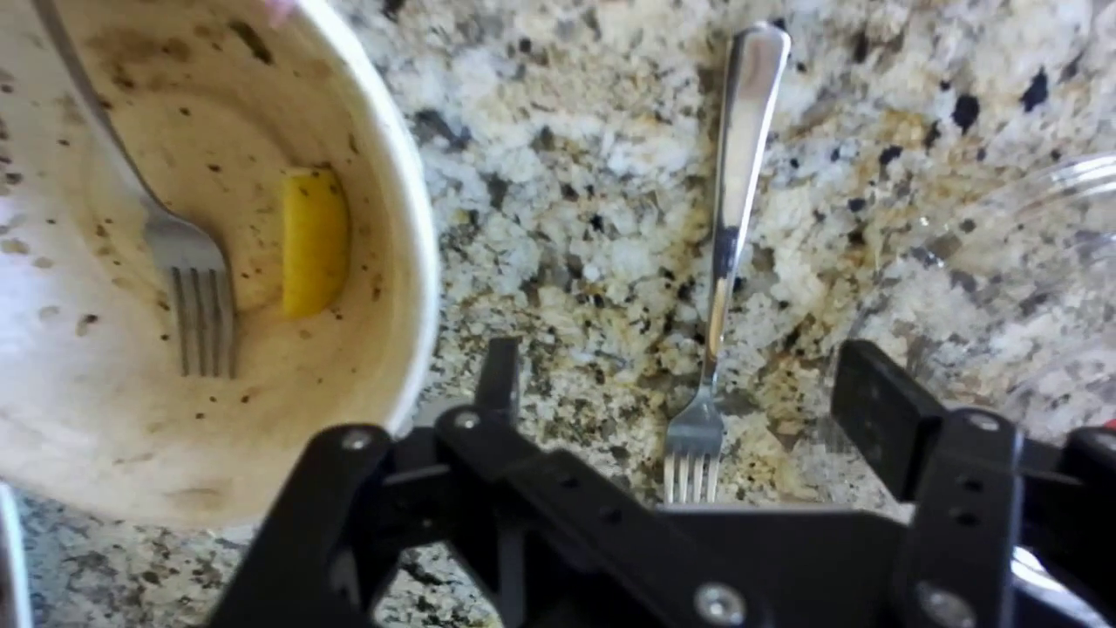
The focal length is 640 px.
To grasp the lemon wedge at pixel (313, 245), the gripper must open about 2.4 cm.
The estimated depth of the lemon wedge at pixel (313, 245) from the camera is 22.8 cm.
